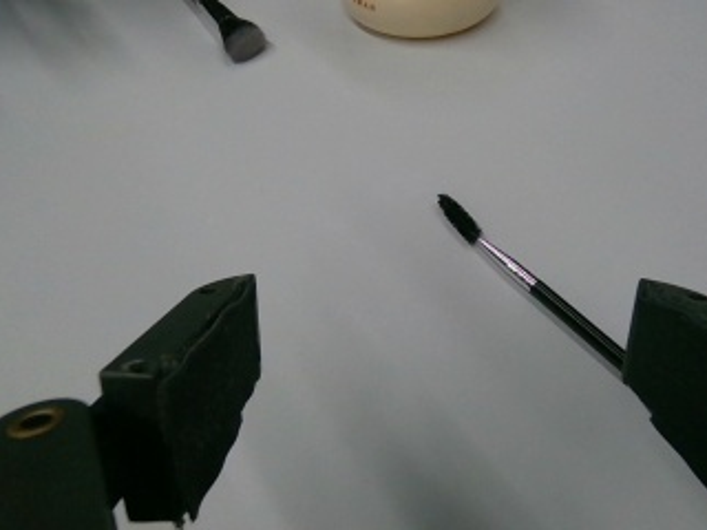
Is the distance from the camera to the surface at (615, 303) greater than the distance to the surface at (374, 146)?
no

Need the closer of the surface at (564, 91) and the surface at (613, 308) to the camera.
the surface at (613, 308)

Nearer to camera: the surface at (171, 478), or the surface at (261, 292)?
the surface at (171, 478)

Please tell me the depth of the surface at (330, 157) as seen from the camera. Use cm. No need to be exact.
23 centimetres

